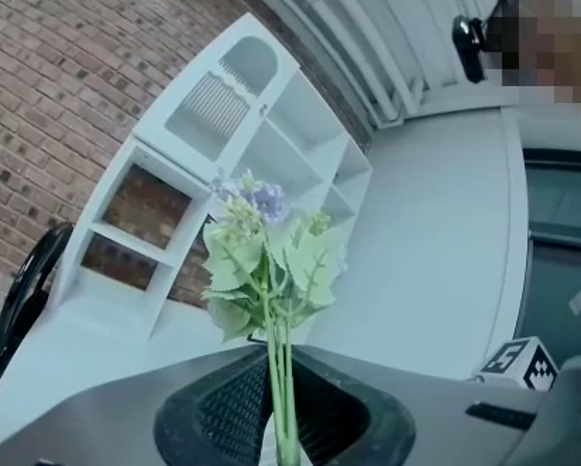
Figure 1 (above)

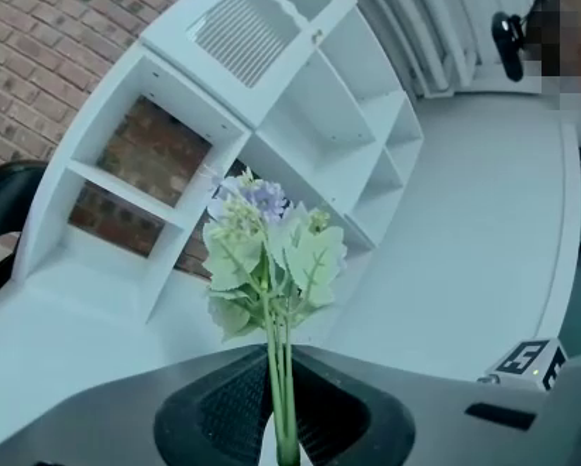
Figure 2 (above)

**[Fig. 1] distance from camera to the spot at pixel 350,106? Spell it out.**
one hundred fifty-seven centimetres

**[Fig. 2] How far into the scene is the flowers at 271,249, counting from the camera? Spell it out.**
twelve centimetres

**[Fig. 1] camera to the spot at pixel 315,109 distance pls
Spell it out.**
ninety-six centimetres

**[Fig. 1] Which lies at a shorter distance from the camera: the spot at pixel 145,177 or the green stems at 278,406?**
the green stems at 278,406

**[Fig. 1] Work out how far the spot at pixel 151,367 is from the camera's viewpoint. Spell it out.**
forty centimetres

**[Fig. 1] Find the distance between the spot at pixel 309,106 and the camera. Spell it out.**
ninety-five centimetres

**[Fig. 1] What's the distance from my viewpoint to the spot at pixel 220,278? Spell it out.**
eleven centimetres

